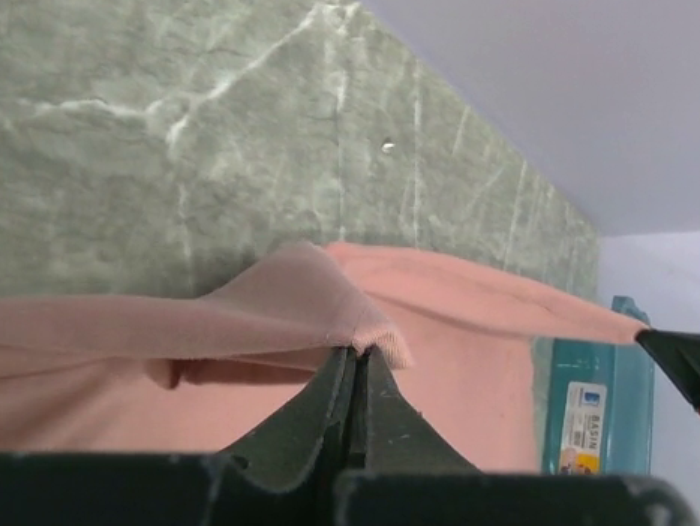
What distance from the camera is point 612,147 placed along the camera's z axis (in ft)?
2.07

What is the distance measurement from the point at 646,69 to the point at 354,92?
0.25 m

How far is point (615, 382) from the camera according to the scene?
67.4 cm

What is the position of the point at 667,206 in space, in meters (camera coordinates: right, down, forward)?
(0.441, -0.079, 0.788)

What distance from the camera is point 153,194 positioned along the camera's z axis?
11.67 inches

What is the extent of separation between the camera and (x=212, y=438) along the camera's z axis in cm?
32.0

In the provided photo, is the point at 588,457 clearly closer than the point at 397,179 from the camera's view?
No

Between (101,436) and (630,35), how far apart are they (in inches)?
17.50

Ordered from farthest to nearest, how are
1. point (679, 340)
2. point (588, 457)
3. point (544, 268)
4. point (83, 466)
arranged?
point (544, 268) → point (588, 457) → point (679, 340) → point (83, 466)

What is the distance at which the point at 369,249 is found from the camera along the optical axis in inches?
16.54

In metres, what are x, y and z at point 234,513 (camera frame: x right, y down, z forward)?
(-0.008, 0.018, 0.041)

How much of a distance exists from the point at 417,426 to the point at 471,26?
0.43 metres

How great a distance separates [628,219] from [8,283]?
2.752ft

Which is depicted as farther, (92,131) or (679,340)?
(679,340)

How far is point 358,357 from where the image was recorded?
0.13 metres

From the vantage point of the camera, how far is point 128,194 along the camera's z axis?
0.937 ft

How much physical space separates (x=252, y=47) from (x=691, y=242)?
2.594 feet

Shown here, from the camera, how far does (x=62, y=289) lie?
0.852 feet

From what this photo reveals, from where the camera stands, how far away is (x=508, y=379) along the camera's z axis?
0.62 m

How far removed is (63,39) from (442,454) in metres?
0.26

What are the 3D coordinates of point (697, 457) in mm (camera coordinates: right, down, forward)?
(502, 281, 801)

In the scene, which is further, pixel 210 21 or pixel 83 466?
pixel 210 21

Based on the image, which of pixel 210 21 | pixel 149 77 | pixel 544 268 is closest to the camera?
pixel 149 77
